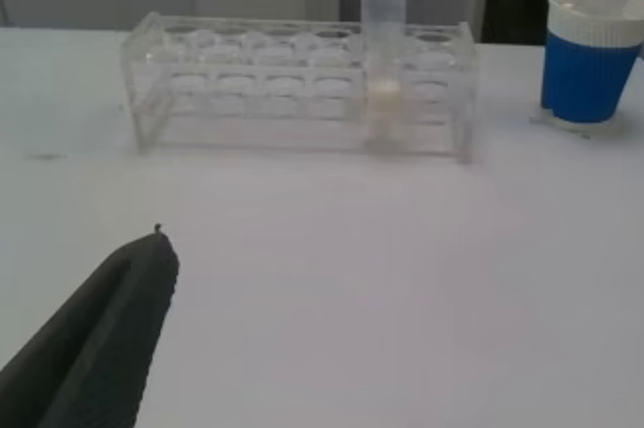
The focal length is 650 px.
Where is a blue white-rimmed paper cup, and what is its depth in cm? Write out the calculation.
Position in the image: (599, 14)
Endpoints: (547, 39), (629, 72)
Apparent size = sqrt((629 - 547)^2 + (72 - 39)^2) = 88 px
True size ≈ 6.6 cm
Distance = focal length * true size / apparent size = 650 * 6.6 / 88 = 48.8 cm
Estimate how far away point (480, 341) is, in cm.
32.2
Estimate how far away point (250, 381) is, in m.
0.298
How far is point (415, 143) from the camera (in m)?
0.471
